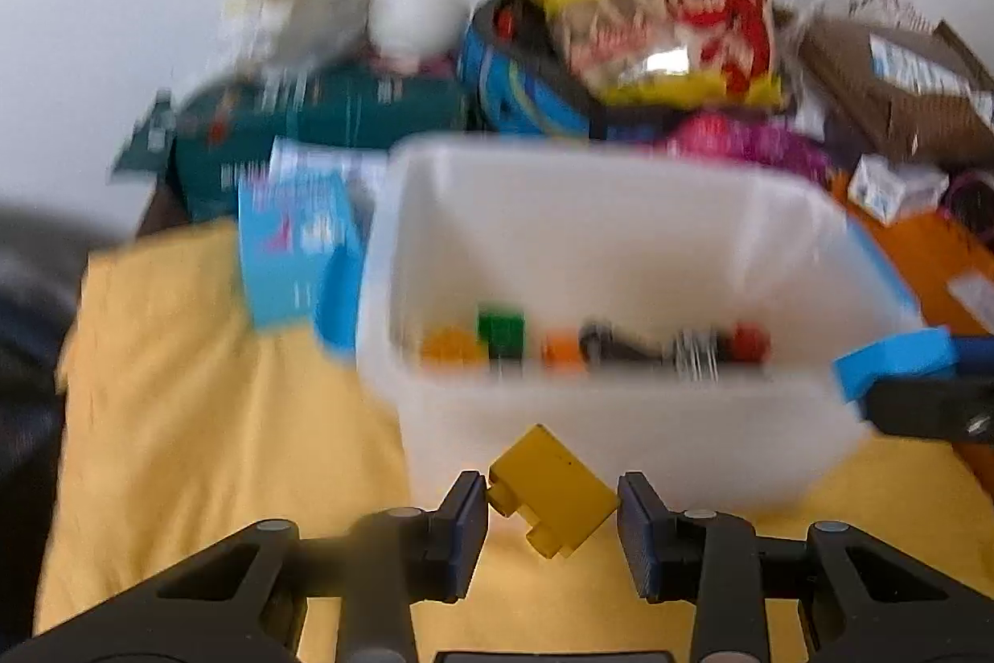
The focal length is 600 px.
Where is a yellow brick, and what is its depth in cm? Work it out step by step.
Position in the image: (552, 492)
Edges: (524, 517), (580, 461)
Size in pixels = sqrt((580 - 524)^2 + (517 - 461)^2) = 79 px
Real size ≈ 2.0 cm
Distance = focal length * real size / size in pixels = 600 * 2.0 / 79 = 15.2 cm
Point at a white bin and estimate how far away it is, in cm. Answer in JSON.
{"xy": [617, 416], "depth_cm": 23.6}
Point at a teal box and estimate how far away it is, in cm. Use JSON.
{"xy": [311, 134], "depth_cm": 45.6}
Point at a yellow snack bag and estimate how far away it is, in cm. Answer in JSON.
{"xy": [649, 14], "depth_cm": 50.6}
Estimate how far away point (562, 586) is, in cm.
29.5
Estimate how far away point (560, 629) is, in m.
0.28
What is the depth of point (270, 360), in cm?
36.9
